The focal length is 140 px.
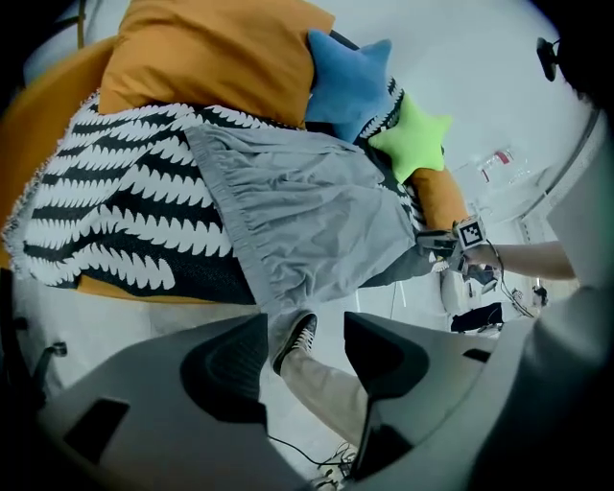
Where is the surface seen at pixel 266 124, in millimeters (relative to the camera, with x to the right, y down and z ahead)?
(-89, -259, 265)

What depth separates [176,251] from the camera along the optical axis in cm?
14.1

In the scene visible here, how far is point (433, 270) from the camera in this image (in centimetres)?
60.6

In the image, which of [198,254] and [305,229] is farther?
[305,229]

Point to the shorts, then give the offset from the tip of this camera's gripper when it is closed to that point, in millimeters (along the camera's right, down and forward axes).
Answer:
(307, 210), offset (-6, -104, 126)

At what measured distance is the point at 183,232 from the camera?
5.89 inches

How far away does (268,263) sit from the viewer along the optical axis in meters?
0.191

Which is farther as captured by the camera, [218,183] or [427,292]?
[427,292]

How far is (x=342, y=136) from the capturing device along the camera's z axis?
41.3 cm

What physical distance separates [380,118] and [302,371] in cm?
92.7

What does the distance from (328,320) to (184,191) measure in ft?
2.360

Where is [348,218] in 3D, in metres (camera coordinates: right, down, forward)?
(0.085, -0.046, 0.284)

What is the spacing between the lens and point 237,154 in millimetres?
196

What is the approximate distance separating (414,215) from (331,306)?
0.568m

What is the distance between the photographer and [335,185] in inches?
11.66

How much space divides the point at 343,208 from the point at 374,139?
17.71 inches

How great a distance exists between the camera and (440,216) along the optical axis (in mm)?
442

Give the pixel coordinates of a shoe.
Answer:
[296, 339]

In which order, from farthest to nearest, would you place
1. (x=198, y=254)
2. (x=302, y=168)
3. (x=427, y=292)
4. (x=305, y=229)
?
(x=427, y=292) → (x=302, y=168) → (x=305, y=229) → (x=198, y=254)
